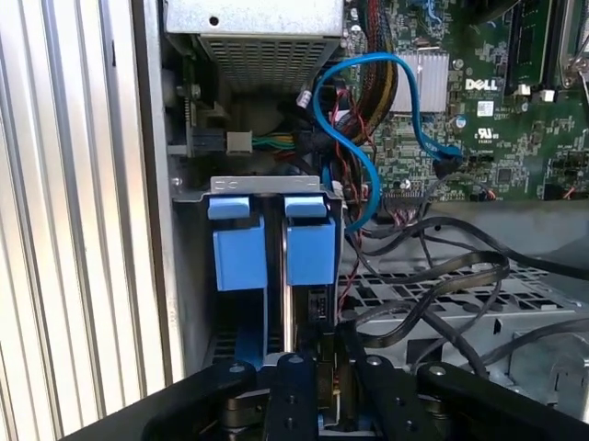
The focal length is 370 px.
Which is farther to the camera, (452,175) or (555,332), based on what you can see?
(452,175)

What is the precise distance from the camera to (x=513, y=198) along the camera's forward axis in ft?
1.00

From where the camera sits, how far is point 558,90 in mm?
285

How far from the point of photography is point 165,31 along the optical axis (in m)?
0.12

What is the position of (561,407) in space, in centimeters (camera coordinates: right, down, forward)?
(14.5, 9.9, 19.5)

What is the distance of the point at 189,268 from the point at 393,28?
22.8 cm

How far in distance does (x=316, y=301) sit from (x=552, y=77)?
0.27 m

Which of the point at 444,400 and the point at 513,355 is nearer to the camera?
the point at 444,400

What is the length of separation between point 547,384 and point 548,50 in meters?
0.23

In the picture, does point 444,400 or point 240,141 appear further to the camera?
point 240,141

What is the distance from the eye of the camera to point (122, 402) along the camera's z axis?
321 mm

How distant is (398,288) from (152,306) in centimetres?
20.3

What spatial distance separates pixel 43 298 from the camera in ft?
0.97

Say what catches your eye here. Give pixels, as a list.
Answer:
- perforated cage [443,295]
- blue cable [354,150]

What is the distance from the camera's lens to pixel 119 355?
12.31 inches

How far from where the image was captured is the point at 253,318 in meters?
0.27

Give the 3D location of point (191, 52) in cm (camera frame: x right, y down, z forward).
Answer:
(-4.2, -7.1, 14.8)

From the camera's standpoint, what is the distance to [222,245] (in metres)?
0.15
